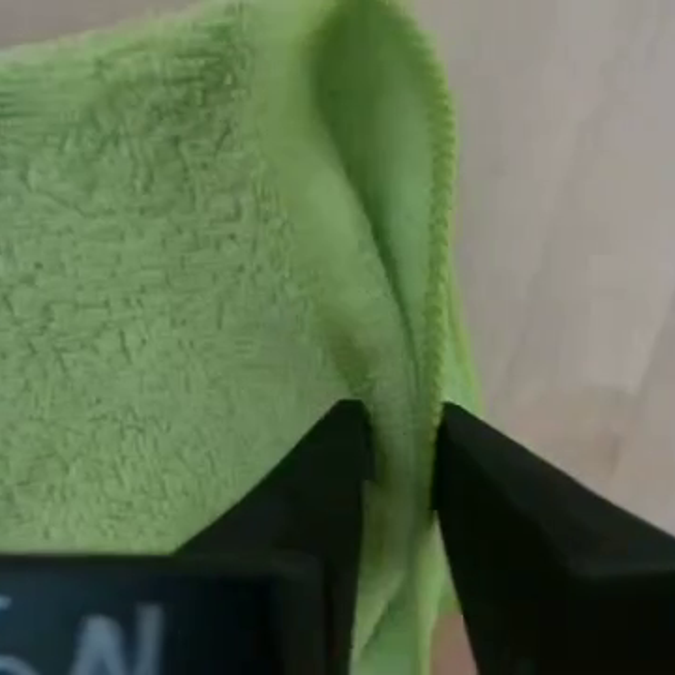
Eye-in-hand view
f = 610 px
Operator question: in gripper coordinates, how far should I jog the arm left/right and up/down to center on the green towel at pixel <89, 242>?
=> 60 millimeters left; 30 millimeters up
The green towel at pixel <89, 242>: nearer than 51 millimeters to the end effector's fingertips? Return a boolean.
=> false
